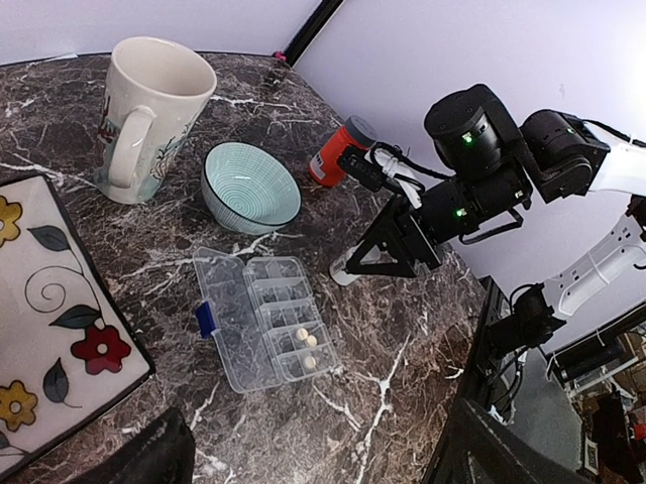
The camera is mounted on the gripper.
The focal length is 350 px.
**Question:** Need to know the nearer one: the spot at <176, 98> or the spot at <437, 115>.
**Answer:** the spot at <176, 98>

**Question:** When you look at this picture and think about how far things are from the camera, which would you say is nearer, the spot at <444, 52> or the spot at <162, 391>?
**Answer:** the spot at <162, 391>

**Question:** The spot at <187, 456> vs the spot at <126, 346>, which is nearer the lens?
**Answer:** the spot at <187, 456>

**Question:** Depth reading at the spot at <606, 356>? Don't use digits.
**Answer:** six hundred ten millimetres

